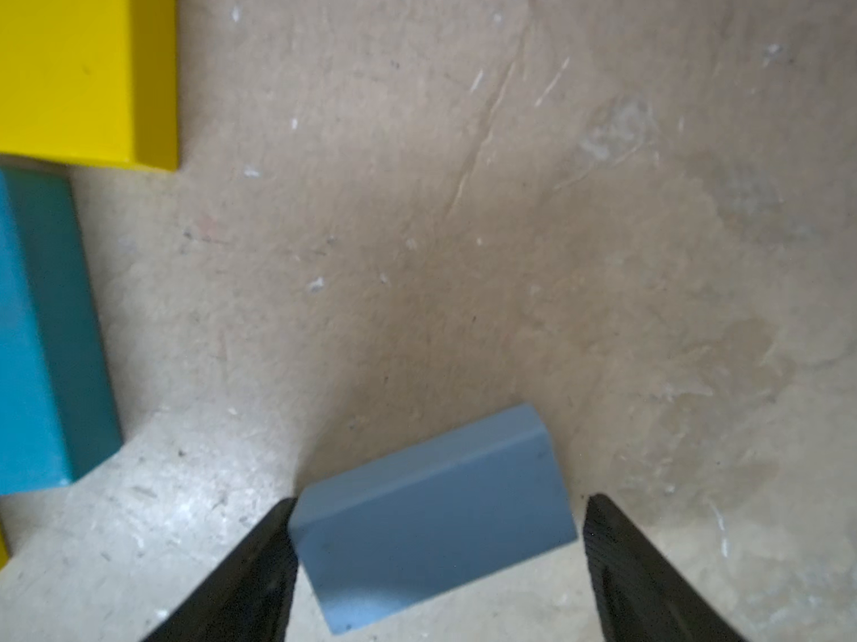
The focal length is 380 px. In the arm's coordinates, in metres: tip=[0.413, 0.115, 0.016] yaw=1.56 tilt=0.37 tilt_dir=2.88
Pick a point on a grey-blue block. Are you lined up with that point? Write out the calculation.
Grey-blue block: pixel (452, 508)
Spot straight below the gripper: (442, 518)
Offset right in the image ≈ 0.002 m
Offset up in the image ≈ 0.008 m
Image right, in the arm's axes = (cos(yaw), sin(yaw)) = (cos(1.56), sin(1.56)) = (0.011, 1.000)
Image up, in the arm's axes = (-sin(yaw), cos(yaw)) = (-1.000, 0.011)
Move = offset right * image right + offset up * image up = 0.002 * (0.011, 1.000) + 0.008 * (-1.000, 0.011) = (-0.008, 0.002) m
Target = tip + move = (0.413, 0.115) + (-0.008, 0.002) = (0.405, 0.117) m
Distance to move = sqrt((-0.008)^2 + 0.002^2) = 0.008 m
Lined up (within 0.02 m)? 0.008 < 0.02, so yes
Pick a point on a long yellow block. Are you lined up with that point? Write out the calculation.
Long yellow block: pixel (63, 33)
Spot straight below the gripper: (442, 518)
Offset right in the image ≈ -0.068 m
Offset up in the image ≈ 0.096 m
Image right, in the arm's axes = (cos(yaw), sin(yaw)) = (cos(1.56), sin(1.56)) = (0.011, 1.000)
Image up, in the arm's axes = (-sin(yaw), cos(yaw)) = (-1.000, 0.011)
Move = offset right * image right + offset up * image up = -0.068 * (0.011, 1.000) + 0.096 * (-1.000, 0.011) = (-0.097, -0.067) m
Target = tip + move = (0.413, 0.115) + (-0.097, -0.067) = (0.316, 0.048) m
Distance to move = sqrt((-0.097)^2 + (-0.067)^2) = 0.118 m
Lined up (within 0.02 m)? 0.118 >= 0.02, so no
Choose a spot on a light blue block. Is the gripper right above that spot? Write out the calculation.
Light blue block: pixel (6, 399)
Spot straight below the gripper: (442, 518)
Offset right in the image ≈ -0.085 m
Offset up in the image ≈ 0.034 m
Image right, in the arm's axes = (cos(yaw), sin(yaw)) = (cos(1.56), sin(1.56)) = (0.011, 1.000)
Image up, in the arm's axes = (-sin(yaw), cos(yaw)) = (-1.000, 0.011)
Move = offset right * image right + offset up * image up = -0.085 * (0.011, 1.000) + 0.034 * (-1.000, 0.011) = (-0.035, -0.085) m
Target = tip + move = (0.413, 0.115) + (-0.035, -0.085) = (0.378, 0.030) m
Distance to move = sqrt((-0.035)^2 + (-0.085)^2) = 0.092 m
Lined up (within 0.02 m)? 0.092 >= 0.02, so no
